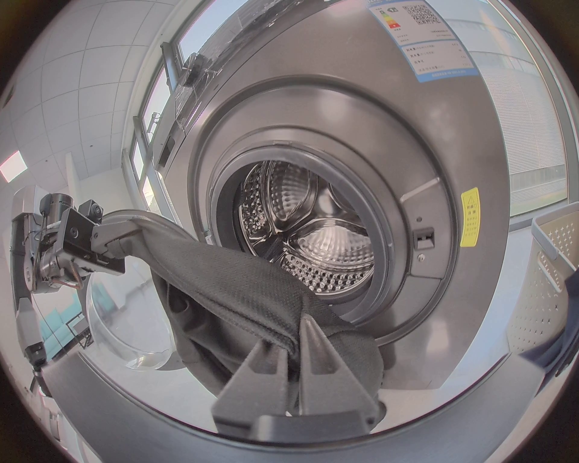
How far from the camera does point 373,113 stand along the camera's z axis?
0.343 feet

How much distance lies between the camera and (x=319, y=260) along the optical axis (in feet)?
1.779

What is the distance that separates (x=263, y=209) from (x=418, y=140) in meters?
0.546

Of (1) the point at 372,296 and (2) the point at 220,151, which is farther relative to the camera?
(2) the point at 220,151

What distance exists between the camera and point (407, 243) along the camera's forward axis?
13.7cm

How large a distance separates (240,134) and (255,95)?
5.5cm

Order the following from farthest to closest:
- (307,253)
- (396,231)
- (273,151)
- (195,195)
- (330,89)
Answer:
1. (307,253)
2. (195,195)
3. (273,151)
4. (396,231)
5. (330,89)

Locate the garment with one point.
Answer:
[242,289]

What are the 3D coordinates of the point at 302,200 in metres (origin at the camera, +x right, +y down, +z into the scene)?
(0.042, -0.099, 0.504)

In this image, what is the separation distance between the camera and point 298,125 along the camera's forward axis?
0.480 feet

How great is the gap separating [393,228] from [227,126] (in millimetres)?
244

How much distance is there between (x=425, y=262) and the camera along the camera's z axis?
0.131 m

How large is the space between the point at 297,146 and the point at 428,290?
22.1 cm

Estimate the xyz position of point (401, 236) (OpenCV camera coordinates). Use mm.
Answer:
(113, 5, 138)

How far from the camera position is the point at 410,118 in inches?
3.50

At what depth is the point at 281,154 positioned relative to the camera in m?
0.162

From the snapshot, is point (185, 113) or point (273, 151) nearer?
point (273, 151)

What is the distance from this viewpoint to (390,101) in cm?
9.0
